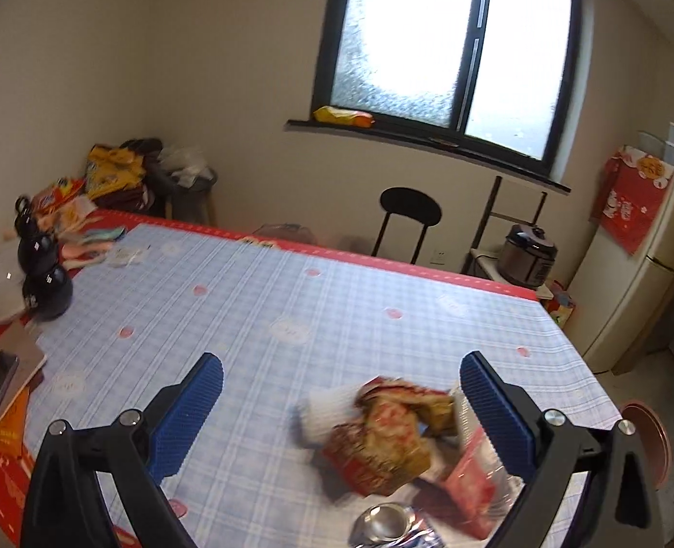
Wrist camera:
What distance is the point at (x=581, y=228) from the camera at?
143.5 cm
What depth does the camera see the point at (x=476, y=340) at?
49.8 cm
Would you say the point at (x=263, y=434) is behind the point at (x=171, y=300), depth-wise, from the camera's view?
No
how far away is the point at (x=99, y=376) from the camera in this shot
31.2 cm
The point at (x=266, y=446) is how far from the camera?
30.0 cm
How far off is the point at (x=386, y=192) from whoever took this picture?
111.0 cm
